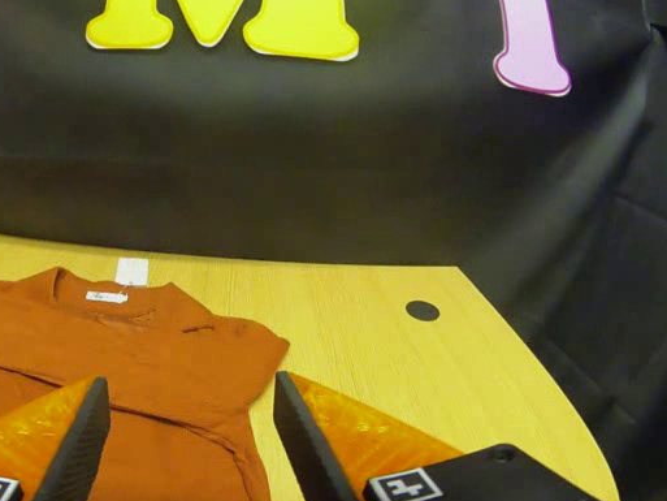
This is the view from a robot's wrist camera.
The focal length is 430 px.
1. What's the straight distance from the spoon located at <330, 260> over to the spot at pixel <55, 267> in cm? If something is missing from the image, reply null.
null
2. depth of the spot at pixel <497, 430>
[cm]
42
3. Kindly provide the distance between the spot at pixel <241, 385> and the spot at pixel <258, 42>. [cm]
47
4. Find the garment. Give the pixel, then the depth in cm. If something is missing from the image, reply null.
<139, 370>, 39 centimetres
